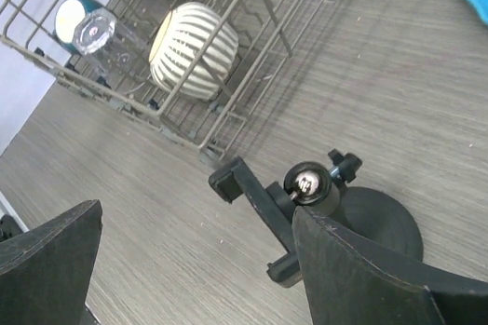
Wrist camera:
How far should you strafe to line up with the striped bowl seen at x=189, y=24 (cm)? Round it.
left: 1 cm

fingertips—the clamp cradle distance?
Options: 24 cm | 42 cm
24 cm

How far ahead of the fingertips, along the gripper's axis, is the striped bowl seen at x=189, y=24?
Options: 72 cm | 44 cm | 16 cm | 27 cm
27 cm

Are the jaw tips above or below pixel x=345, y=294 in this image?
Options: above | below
above

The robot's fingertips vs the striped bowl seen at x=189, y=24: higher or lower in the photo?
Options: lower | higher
lower

